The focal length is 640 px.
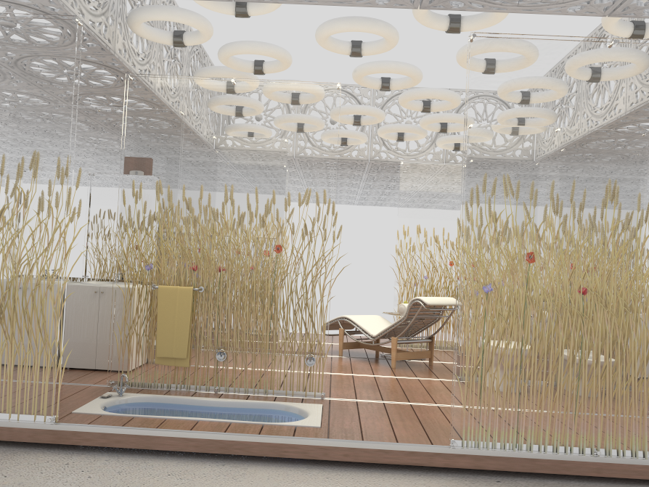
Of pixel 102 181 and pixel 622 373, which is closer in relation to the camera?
pixel 622 373

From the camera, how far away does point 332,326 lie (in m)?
8.21

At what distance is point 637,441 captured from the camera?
156 inches

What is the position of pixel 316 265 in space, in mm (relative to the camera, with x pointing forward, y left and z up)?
(5282, 69, -179)

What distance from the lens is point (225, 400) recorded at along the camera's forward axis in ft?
16.4

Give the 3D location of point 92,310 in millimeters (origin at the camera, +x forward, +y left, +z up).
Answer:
(5987, 2166, -630)

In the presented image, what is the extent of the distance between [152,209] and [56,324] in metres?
1.53

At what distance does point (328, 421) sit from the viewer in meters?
4.65

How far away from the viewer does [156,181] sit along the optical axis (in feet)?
17.5

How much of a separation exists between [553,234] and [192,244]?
111 inches

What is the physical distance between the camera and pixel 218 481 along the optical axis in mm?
3648

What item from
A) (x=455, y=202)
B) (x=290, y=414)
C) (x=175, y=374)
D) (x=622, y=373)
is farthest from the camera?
(x=455, y=202)

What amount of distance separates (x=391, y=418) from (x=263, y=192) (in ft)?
6.76

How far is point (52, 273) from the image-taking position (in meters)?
4.06

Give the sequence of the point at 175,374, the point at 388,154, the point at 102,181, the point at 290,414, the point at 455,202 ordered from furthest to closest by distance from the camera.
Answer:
the point at 388,154 → the point at 455,202 → the point at 102,181 → the point at 175,374 → the point at 290,414

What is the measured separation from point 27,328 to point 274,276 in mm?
1932

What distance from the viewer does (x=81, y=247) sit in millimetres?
6562

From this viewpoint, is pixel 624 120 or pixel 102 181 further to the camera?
pixel 102 181

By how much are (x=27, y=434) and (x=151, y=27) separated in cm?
349

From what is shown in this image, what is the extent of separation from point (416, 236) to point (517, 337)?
16.6 feet

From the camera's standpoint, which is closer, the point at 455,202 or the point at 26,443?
the point at 26,443

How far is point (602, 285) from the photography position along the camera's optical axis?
4.00 metres

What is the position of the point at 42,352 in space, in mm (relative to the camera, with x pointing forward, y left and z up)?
(4041, 1780, -687)
